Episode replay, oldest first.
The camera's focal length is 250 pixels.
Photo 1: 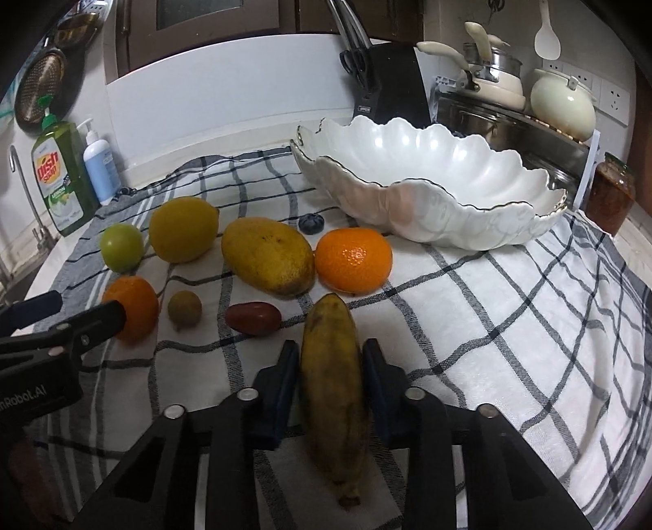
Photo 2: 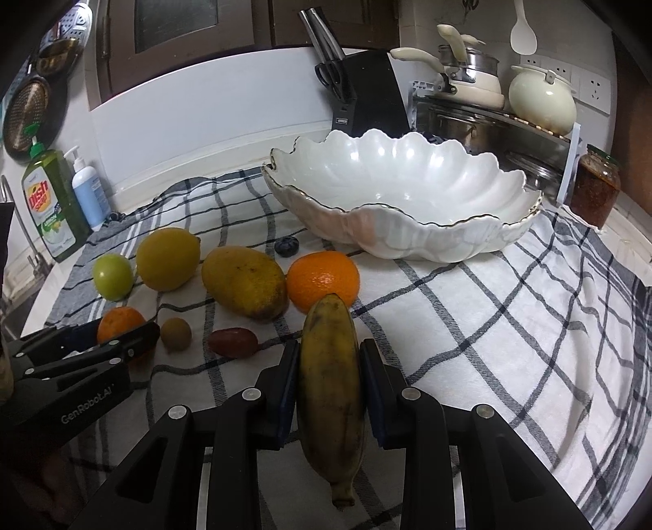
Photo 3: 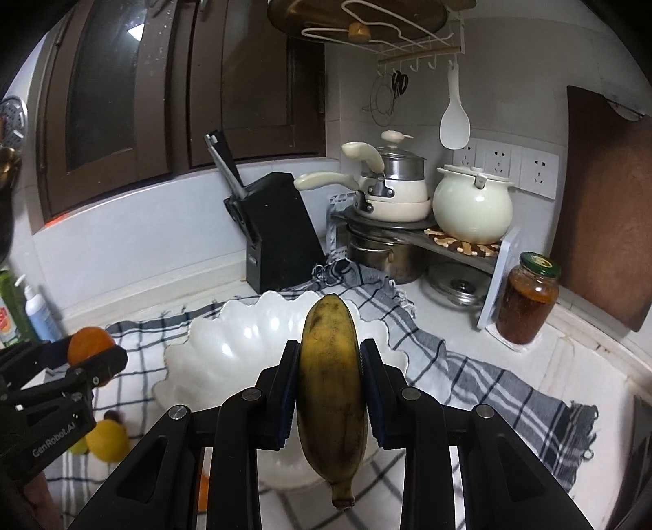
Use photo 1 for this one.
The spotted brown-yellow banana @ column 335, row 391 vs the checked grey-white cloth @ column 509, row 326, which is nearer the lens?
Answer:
I'd say the spotted brown-yellow banana.
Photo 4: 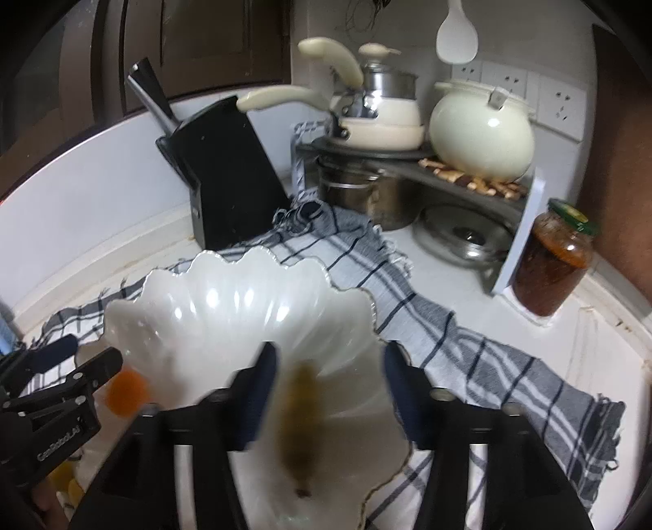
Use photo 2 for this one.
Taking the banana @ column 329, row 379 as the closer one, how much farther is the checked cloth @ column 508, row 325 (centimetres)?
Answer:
About 5.5 cm.
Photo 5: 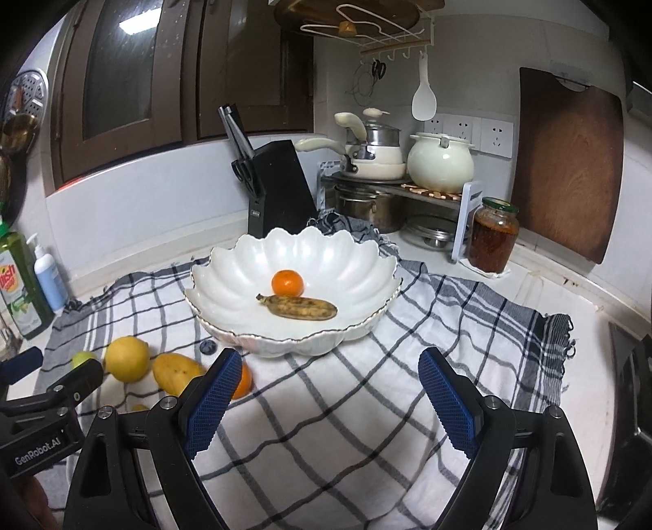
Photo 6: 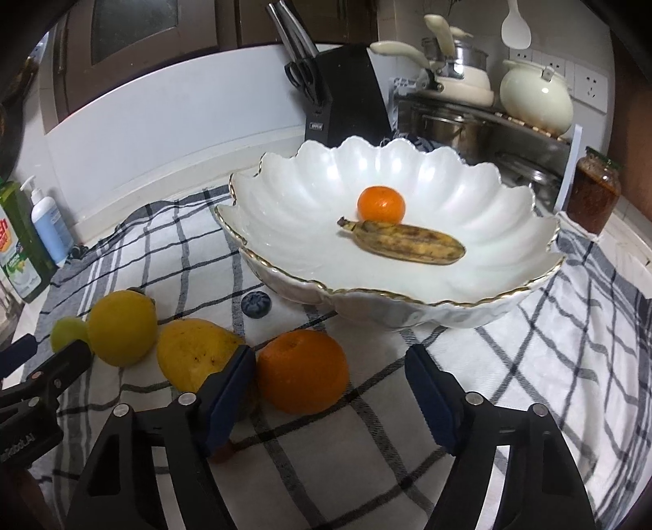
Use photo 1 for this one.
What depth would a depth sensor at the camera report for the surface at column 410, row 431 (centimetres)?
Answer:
The surface at column 410, row 431 sits about 6.5 cm away.
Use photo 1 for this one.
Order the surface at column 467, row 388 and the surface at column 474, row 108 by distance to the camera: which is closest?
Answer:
The surface at column 467, row 388 is nearer.
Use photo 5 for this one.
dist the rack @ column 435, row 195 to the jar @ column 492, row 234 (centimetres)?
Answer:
Just about 14.1 cm.
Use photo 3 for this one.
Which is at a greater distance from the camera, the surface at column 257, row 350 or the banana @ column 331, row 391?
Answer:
The farther one is the surface at column 257, row 350.
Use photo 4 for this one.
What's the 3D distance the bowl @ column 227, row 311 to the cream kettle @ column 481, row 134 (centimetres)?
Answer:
Best guess: 35.8 cm.
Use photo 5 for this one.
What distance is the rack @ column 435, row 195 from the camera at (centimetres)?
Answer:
I'd say 46.4 cm.
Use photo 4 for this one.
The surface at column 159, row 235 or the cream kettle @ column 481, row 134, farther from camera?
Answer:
That would be the surface at column 159, row 235.
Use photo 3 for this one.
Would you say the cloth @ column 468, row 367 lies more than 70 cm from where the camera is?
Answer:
no
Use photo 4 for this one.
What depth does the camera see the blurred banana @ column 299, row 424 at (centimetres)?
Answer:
17.8 cm, roughly.
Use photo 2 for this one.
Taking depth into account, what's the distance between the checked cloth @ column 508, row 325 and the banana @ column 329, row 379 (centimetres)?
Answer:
Roughly 14.4 cm.
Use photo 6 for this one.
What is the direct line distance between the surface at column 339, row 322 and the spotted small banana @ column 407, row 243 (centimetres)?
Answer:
Roughly 8.0 cm.
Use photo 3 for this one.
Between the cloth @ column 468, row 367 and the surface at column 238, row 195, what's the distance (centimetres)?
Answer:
approx 45.3 cm
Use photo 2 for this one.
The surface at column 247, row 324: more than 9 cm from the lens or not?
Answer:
yes
